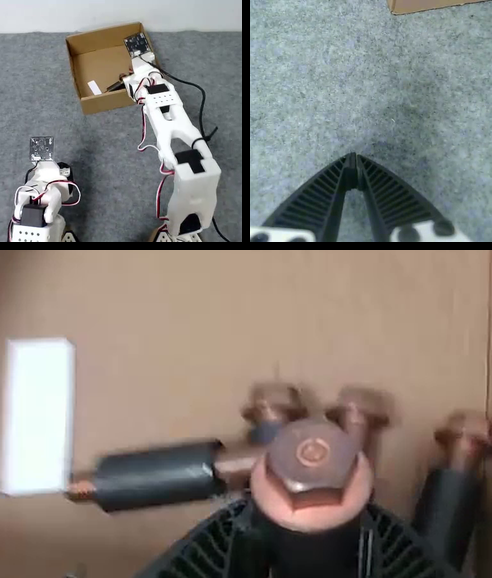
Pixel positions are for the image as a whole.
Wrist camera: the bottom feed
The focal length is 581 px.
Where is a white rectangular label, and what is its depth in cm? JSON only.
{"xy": [35, 413], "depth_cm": 20.8}
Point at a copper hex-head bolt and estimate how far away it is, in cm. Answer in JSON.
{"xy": [312, 473], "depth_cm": 11.1}
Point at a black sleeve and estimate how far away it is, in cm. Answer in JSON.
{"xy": [307, 566], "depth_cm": 12.0}
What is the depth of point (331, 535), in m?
0.11
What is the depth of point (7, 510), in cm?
19.5
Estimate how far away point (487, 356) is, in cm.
24.2
